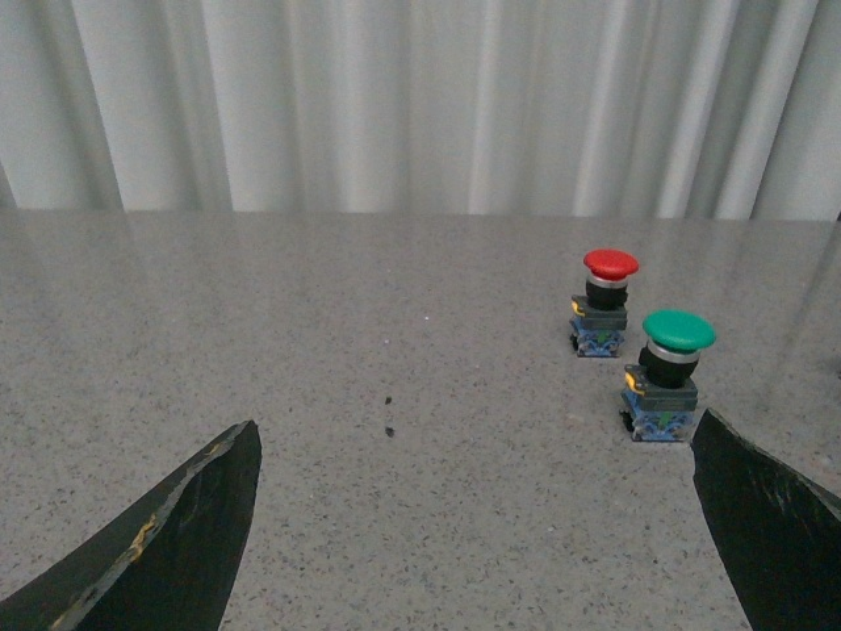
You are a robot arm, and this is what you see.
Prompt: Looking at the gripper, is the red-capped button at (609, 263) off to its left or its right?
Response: Looks like right.

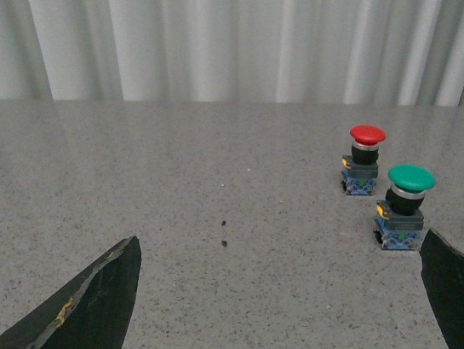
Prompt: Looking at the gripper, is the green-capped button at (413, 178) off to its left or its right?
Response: Looks like right.

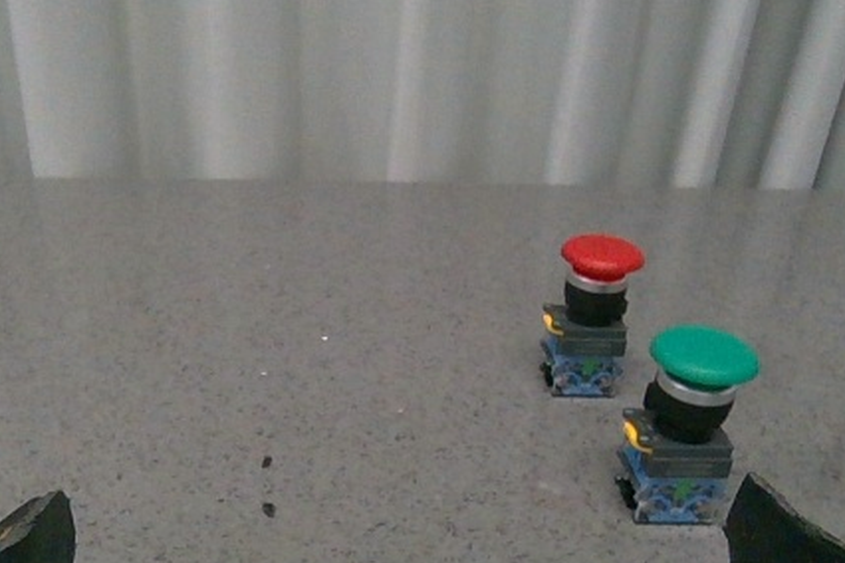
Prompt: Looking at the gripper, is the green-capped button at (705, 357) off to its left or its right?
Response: Looks like right.

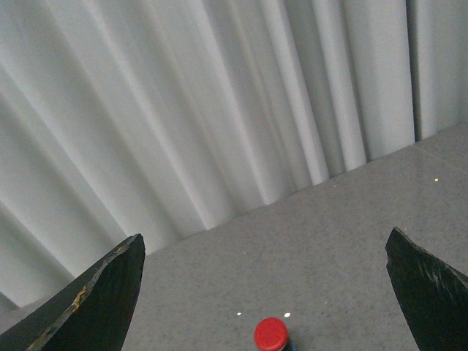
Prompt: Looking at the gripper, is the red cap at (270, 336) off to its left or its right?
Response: Looks like right.

